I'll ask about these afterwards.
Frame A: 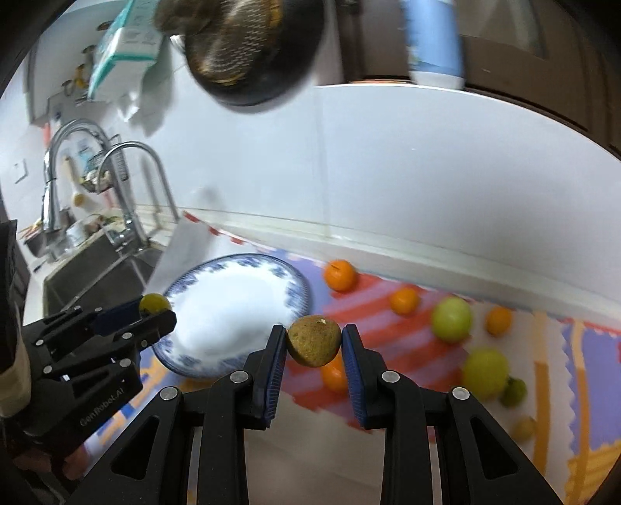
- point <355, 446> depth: 15.7 cm
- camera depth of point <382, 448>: 15.1 cm
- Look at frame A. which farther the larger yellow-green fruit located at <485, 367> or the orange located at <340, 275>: the orange
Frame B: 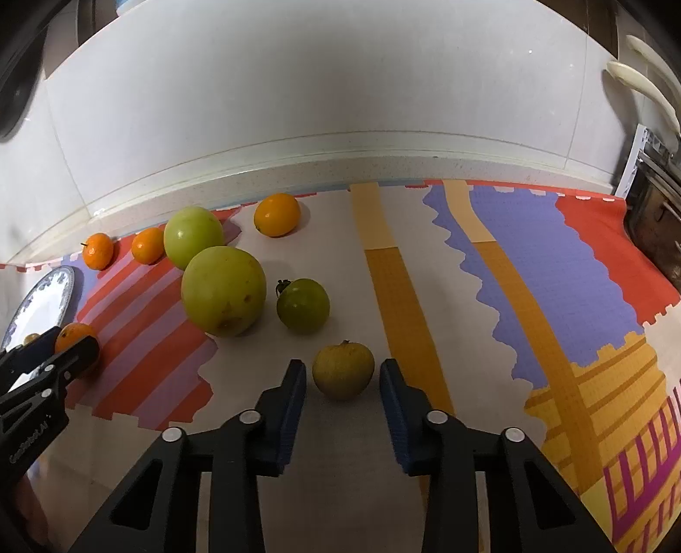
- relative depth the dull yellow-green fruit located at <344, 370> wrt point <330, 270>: -7.2 cm
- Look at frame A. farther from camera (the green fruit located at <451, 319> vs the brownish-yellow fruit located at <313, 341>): the green fruit
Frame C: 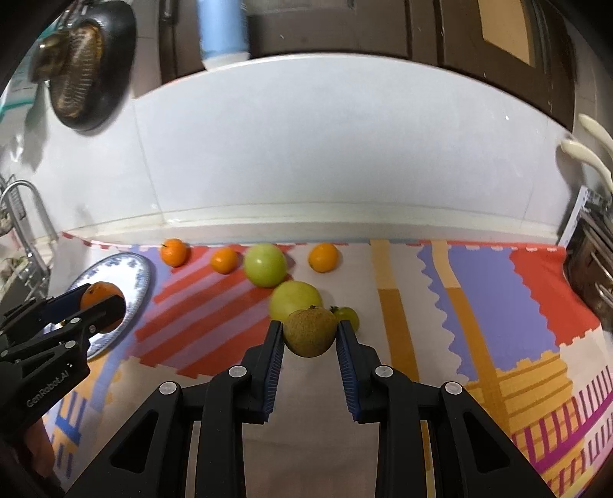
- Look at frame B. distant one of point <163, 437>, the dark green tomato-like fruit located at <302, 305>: the dark green tomato-like fruit located at <302, 305>
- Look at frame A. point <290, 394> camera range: 20.2 cm
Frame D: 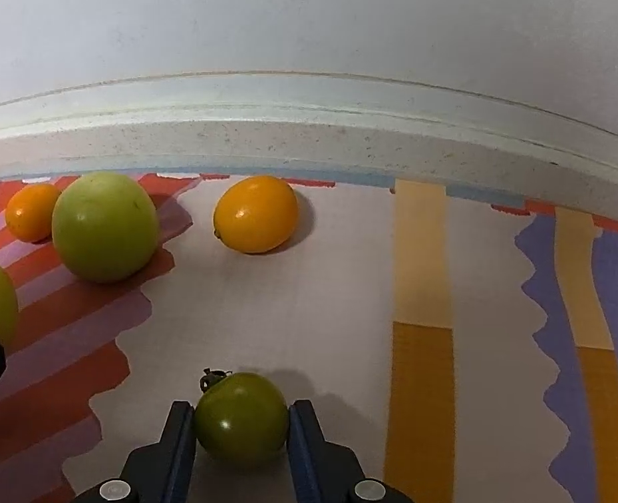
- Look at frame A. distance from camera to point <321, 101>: 22.7 cm
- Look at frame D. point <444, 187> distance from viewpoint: 19.7 cm
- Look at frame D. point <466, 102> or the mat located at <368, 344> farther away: point <466, 102>
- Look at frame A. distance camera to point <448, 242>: 25.8 cm
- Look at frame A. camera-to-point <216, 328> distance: 27.1 cm
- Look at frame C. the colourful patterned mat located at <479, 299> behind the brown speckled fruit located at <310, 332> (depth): 12.9 cm
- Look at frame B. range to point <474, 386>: 11.6 cm
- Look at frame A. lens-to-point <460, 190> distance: 21.5 cm
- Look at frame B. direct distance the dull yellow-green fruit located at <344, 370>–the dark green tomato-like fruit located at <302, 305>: 4.2 cm
